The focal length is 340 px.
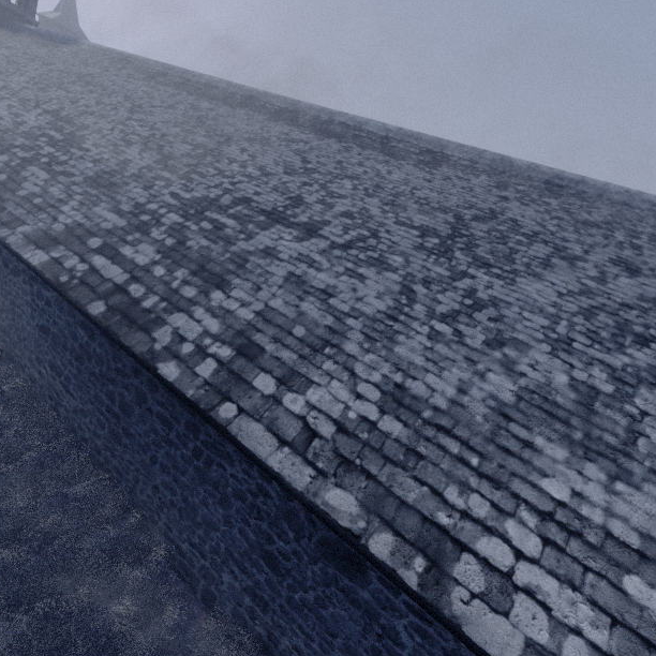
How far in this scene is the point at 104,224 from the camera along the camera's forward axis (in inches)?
290

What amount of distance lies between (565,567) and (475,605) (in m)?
1.03

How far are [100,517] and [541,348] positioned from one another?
7.28 meters

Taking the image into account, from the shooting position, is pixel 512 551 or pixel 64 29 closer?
pixel 512 551

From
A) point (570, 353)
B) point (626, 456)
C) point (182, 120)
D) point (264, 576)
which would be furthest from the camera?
point (182, 120)

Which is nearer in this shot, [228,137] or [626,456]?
[626,456]

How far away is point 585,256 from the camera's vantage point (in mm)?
6345

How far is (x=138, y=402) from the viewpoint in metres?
5.58

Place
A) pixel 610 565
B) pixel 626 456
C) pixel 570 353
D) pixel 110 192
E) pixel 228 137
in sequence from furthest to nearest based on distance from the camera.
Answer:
1. pixel 228 137
2. pixel 110 192
3. pixel 570 353
4. pixel 626 456
5. pixel 610 565

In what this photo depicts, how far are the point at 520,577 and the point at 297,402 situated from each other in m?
3.05

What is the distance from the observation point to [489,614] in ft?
10.6

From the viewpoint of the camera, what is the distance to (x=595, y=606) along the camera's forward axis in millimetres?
3243

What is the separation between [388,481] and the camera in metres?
4.00

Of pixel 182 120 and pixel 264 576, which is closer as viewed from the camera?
pixel 264 576

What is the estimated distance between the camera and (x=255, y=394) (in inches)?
187

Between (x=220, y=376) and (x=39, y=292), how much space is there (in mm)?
4871

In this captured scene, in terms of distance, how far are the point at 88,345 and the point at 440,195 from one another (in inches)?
308

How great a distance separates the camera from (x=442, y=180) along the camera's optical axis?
27.3 feet

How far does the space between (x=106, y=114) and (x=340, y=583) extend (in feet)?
47.5

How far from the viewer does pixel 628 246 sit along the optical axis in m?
6.53

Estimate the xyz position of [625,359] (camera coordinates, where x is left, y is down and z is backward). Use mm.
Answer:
(-4262, 450, -4870)

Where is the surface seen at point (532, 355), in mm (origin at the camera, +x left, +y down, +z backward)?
(-2980, 396, -4972)

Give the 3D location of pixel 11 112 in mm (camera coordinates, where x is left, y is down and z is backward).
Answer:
(10371, -7080, -11397)
